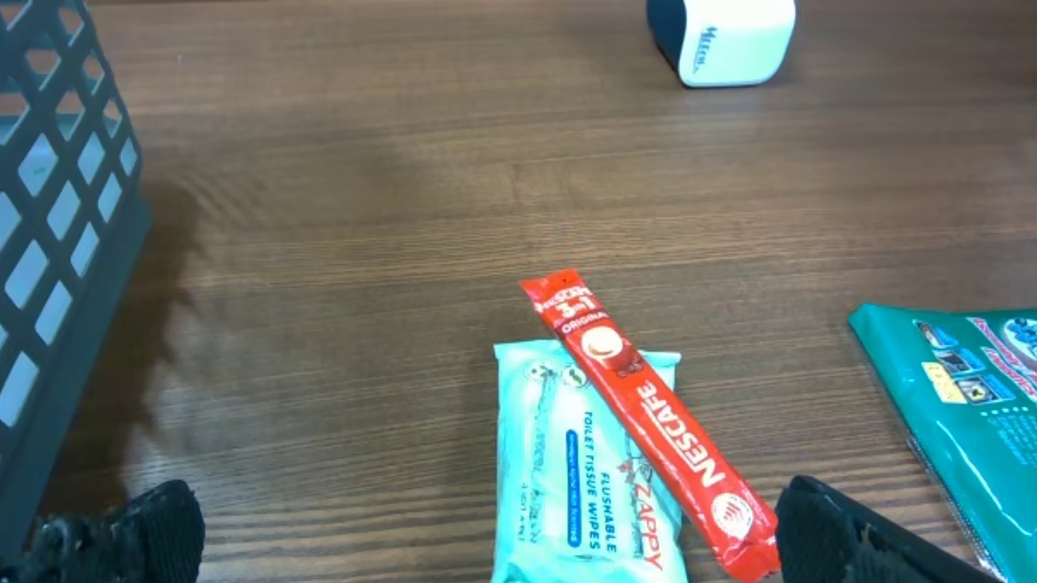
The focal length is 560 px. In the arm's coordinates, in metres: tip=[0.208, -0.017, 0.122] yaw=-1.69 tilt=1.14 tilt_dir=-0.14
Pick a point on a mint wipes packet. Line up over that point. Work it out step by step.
Mint wipes packet: at (587, 554)
Going straight down, the gripper lands: below the image
Offset right in the image ≈ 0.037 m
Offset up in the image ≈ 0.022 m
Image right, in the arm's axes = (cos(yaw), sin(yaw)) = (cos(-1.69), sin(-1.69)) = (-0.119, -0.993)
Image up, in the arm's axes = (-sin(yaw), cos(yaw)) = (0.993, -0.119)
Move = offset right · image right + offset up · image up = 0.037 · (-0.119, -0.993) + 0.022 · (0.993, -0.119) = (0.017, -0.039) m
New position = tip + move = (0.208, -0.017) + (0.017, -0.039) = (0.225, -0.056) m
Length of the move = √(0.017² + (-0.039)²) = 0.043 m
Lined up to begin with (within 0.02 m)? 0.043 ≥ 0.02, so no
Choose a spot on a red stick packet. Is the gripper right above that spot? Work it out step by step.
Red stick packet: at (734, 518)
Going straight down, the gripper lands: below the image
Offset right in the image ≈ 0.091 m
Offset up in the image ≈ 0.034 m
Image right, in the arm's axes = (cos(yaw), sin(yaw)) = (cos(-1.69), sin(-1.69)) = (-0.119, -0.993)
Image up, in the arm's axes = (-sin(yaw), cos(yaw)) = (0.993, -0.119)
Move = offset right · image right + offset up · image up = 0.091 · (-0.119, -0.993) + 0.034 · (0.993, -0.119) = (0.023, -0.094) m
New position = tip + move = (0.208, -0.017) + (0.023, -0.094) = (0.231, -0.111) m
Length of the move = √(0.023² + (-0.094)²) = 0.097 m
Lined up (within 0.02 m)? 0.097 ≥ 0.02, so no
